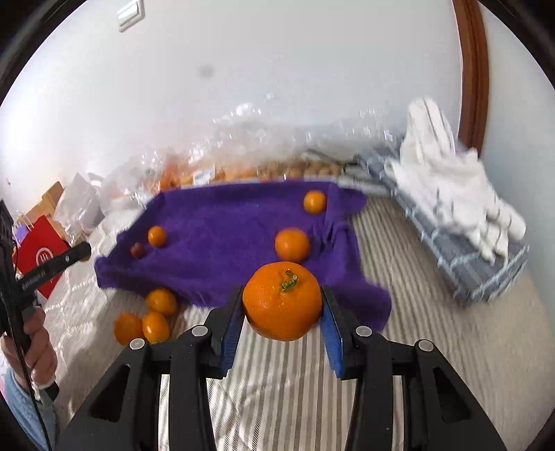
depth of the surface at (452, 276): 17 centimeters.
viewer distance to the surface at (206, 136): 44 centimeters.
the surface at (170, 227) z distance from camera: 33 centimeters.
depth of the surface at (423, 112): 23 centimeters.
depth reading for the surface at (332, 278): 18 centimeters.
